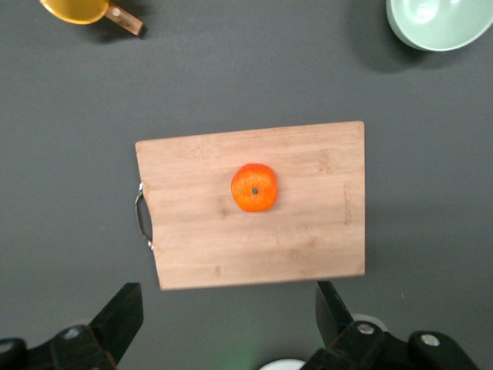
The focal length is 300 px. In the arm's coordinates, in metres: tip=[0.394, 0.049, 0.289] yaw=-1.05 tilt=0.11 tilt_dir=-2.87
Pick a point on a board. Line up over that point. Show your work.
Board: at (201, 209)
Where the gripper would land: (245, 202)
Offset right in the image ≈ -0.070 m
Offset up in the image ≈ -0.023 m
Image right, in the arm's axes = (cos(yaw), sin(yaw)) = (cos(-1.05), sin(-1.05)) = (0.498, -0.867)
Image up, in the arm's axes = (-sin(yaw), cos(yaw)) = (0.867, 0.498)
Move = offset right × image right + offset up × image up = -0.070 × (0.498, -0.867) + (-0.023) × (0.867, 0.498) = (-0.055, 0.049) m
Goal = tip + move = (0.394, 0.049) + (-0.055, 0.049) = (0.339, 0.098) m
Distance to move = √((-0.055)² + 0.049²) = 0.074 m
Lined up already (within 0.02 m)? 0.074 ≥ 0.02, so no
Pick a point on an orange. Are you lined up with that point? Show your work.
Orange: at (254, 187)
Where the gripper would land: (245, 202)
Offset right in the image ≈ 0.012 m
Offset up in the image ≈ 0.019 m
Image right, in the arm's axes = (cos(yaw), sin(yaw)) = (cos(-1.05), sin(-1.05)) = (0.498, -0.867)
Image up, in the arm's axes = (-sin(yaw), cos(yaw)) = (0.867, 0.498)
Move = offset right × image right + offset up × image up = 0.012 × (0.498, -0.867) + 0.019 × (0.867, 0.498) = (0.022, -0.001) m
Goal = tip + move = (0.394, 0.049) + (0.022, -0.001) = (0.416, 0.048) m
Distance to move = √(0.022² + (-0.001)²) = 0.022 m
Lined up (within 0.02 m)? 0.022 ≥ 0.02, so no
